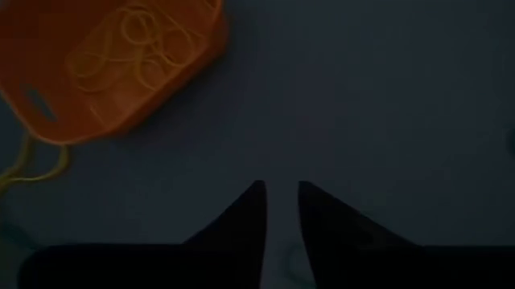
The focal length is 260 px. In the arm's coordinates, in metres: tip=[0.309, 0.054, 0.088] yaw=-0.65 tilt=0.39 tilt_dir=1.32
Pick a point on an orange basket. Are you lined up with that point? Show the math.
Orange basket: pixel (100, 55)
Where the gripper would land: (292, 170)
Error right in the picture: about -0.159 m
Error up in the picture: about 0.094 m
Picture right, in the arm's axes = (cos(yaw), sin(yaw)) = (cos(-0.65), sin(-0.65)) = (0.796, -0.605)
Picture up, in the arm's axes = (-sin(yaw), cos(yaw)) = (0.605, 0.796)
Move = error right * picture right + error up * picture up = -0.159 * (0.796, -0.605) + 0.094 * (0.605, 0.796) = (-0.070, 0.171) m
Target = tip + move = (0.309, 0.054) + (-0.070, 0.171) = (0.239, 0.225) m
Distance to move = sqrt((-0.070)^2 + 0.171^2) = 0.185 m
Lined up (within 0.02 m)? 0.185 >= 0.02, so no
